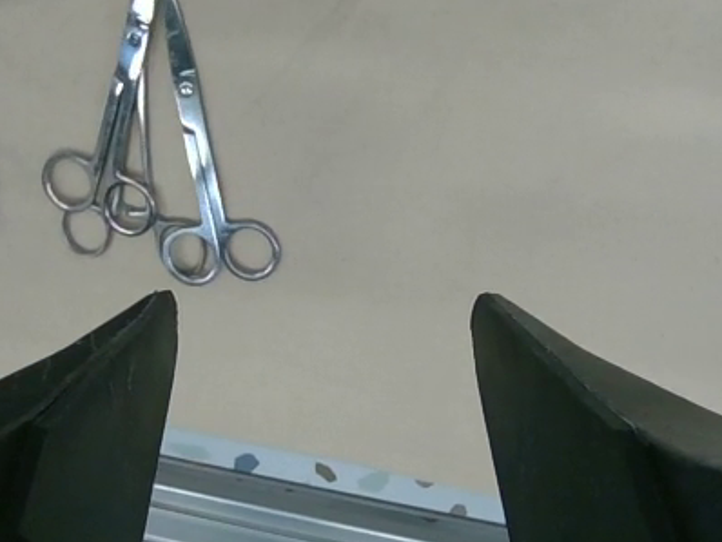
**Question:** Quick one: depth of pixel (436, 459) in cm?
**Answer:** 35.9

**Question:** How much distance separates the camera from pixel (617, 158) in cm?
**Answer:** 27.8

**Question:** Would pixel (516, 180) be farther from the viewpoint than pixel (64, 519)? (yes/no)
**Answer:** yes

